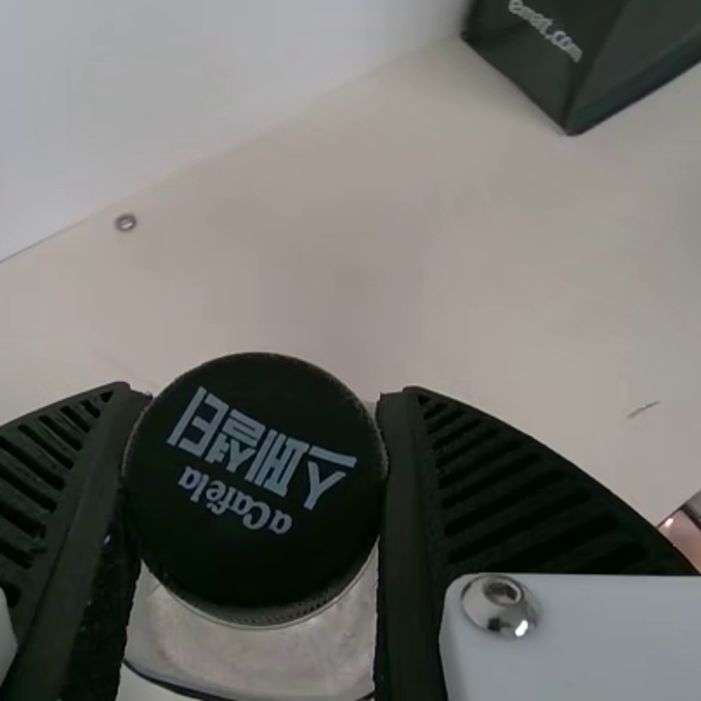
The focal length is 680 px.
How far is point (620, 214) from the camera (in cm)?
48.1
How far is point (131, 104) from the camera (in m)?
0.415
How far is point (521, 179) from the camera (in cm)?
49.2
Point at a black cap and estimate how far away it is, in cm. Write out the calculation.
Location: (255, 457)
Endpoints: (254, 354), (254, 622)
Size in pixels = 622 − 354 = 268 px
True size ≈ 3.9 cm
Depth = focal length × true size / size in pixels = 680 × 3.9 / 268 = 9.9 cm
